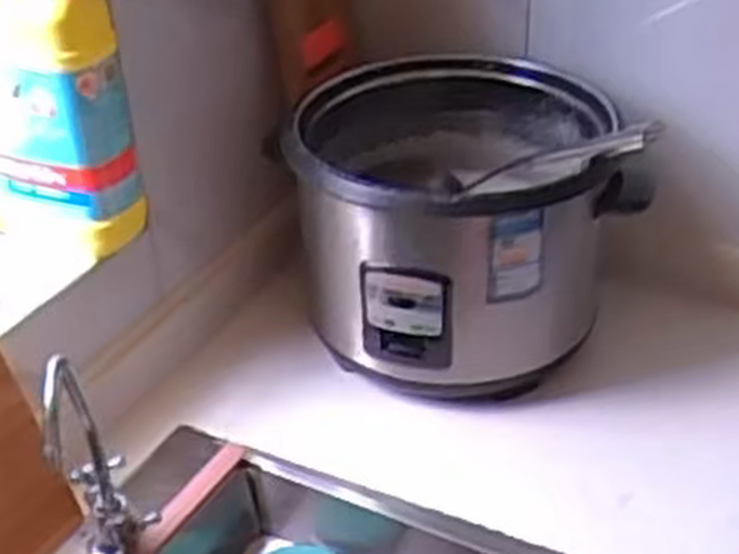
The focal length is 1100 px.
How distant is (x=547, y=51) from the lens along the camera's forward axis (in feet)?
3.591

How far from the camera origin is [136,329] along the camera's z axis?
3.234 ft

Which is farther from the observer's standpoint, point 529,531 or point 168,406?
point 168,406

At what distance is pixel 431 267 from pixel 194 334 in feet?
0.884

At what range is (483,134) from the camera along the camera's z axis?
1.044 m

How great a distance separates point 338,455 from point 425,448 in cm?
7.2

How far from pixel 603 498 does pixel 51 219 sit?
478 mm

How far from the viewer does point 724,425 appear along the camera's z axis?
0.897 metres

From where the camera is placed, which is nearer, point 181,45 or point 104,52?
point 104,52

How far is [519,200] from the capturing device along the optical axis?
2.678 ft

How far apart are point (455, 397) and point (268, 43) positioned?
368mm

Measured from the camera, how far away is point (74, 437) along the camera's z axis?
0.796 meters

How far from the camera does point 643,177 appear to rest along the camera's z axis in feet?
2.931

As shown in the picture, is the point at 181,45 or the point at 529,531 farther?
the point at 181,45

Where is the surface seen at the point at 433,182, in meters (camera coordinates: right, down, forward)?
(0.061, -0.088, 1.047)

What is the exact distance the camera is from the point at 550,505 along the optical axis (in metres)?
0.830

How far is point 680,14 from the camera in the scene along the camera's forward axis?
1.106 metres

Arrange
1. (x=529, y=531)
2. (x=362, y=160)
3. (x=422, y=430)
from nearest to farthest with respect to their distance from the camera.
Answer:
(x=529, y=531), (x=422, y=430), (x=362, y=160)

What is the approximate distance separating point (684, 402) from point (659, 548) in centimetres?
17.5

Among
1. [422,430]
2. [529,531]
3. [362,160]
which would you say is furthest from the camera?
[362,160]

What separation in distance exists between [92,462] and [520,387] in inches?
13.88

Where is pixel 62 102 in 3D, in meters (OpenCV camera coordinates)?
(-0.217, -0.123, 0.810)

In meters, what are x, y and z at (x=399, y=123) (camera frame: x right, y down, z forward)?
(0.028, -0.140, 1.021)
